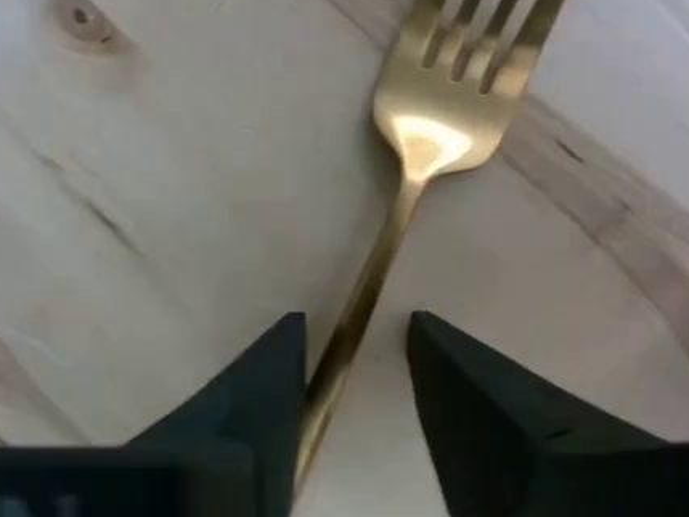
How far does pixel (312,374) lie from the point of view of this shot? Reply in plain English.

I'd say 10.5 centimeters.

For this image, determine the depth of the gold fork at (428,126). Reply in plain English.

9.5 centimeters from the camera.

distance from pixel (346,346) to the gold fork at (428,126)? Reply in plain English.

That's roughly 4.4 centimeters.

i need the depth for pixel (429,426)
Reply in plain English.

The camera is 9.6 centimeters from pixel (429,426).

